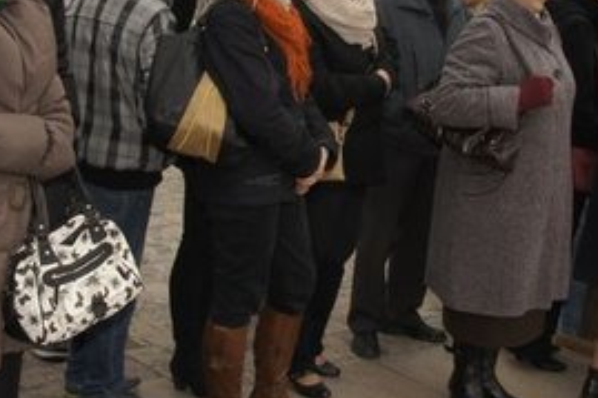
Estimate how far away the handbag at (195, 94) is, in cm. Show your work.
Edge pixels: (169, 32), (212, 163)
Physical size ≈ 41.6 cm
Size in the image = √((212 - 169)² + (163 - 32)²) = 138 px
Focal length ≈ 1000 px
Distance from the camera = focal length · physical size / size in the image = 1000 · 41.6 / 138 = 301.4 cm
